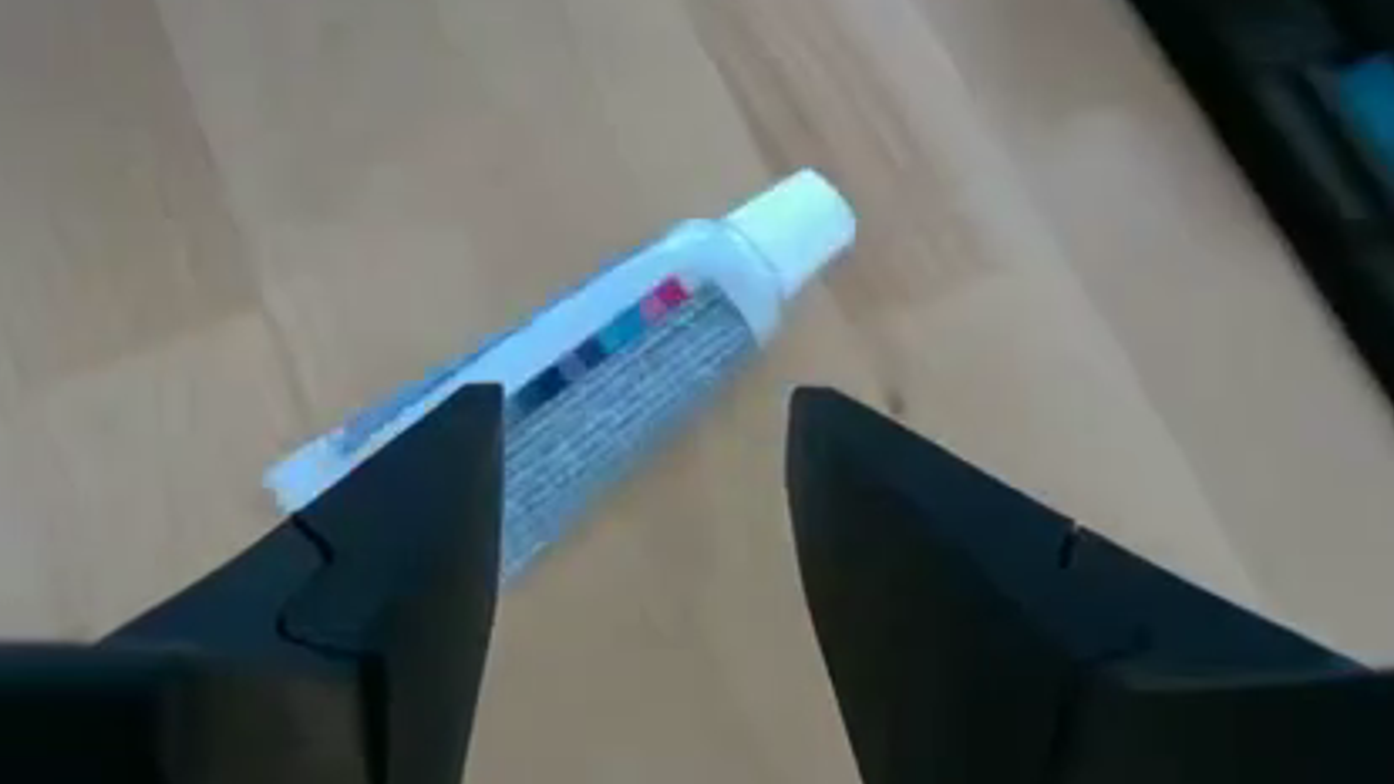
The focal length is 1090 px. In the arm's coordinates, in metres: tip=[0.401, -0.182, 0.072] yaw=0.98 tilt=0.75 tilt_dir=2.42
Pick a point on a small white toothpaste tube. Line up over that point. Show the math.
Small white toothpaste tube: pixel (567, 358)
Going straight down, the gripper lands at: (559, 529)
Offset right in the picture ≈ 0.000 m
Offset up in the picture ≈ 0.025 m
Picture right, in the arm's axes = (cos(yaw), sin(yaw)) = (cos(0.98), sin(0.98)) = (0.557, 0.830)
Picture up, in the arm's axes = (-sin(yaw), cos(yaw)) = (-0.830, 0.557)
Move = offset right × picture right + offset up × picture up = 0.000 × (0.557, 0.830) + 0.025 × (-0.830, 0.557) = (-0.021, 0.014) m
New position = tip + move = (0.401, -0.182) + (-0.021, 0.014) = (0.380, -0.168) m
Length of the move = √((-0.021)² + 0.014²) = 0.025 m
Already lined up (within 0.02 m)? 0.025 ≥ 0.02, so no
